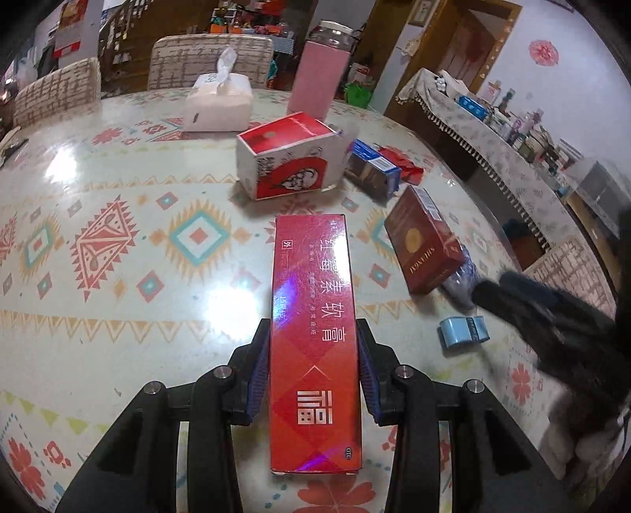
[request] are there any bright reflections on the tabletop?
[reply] yes, a few shiny glare spots
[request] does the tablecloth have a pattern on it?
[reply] yes, it does
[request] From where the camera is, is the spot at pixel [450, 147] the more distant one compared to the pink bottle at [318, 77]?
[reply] yes
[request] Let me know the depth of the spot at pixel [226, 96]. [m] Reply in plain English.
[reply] 0.239 m.
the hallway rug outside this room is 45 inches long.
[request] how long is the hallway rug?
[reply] the hallway rug is 45 inches long.
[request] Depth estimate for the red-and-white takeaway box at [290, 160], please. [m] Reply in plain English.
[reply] 0.195 m.
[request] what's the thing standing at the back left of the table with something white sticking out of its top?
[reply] it's a tissue box with a tissue poking out.
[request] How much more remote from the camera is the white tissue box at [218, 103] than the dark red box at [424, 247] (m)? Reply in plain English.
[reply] Roughly 0.051 m farther from the camera.
